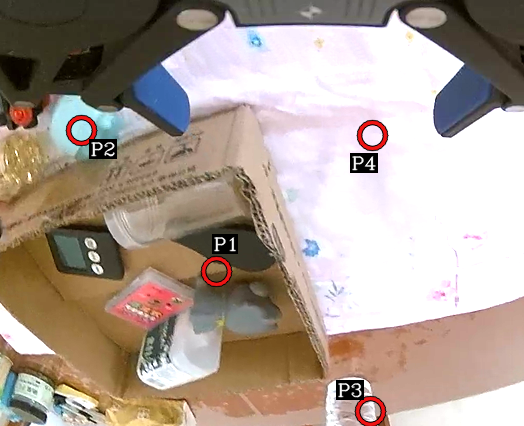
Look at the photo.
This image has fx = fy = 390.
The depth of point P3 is 0.442 m.
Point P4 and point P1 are 0.162 m apart.
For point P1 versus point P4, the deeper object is point P1.
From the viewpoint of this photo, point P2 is 0.233 m away.
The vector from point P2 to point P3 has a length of 0.451 m.
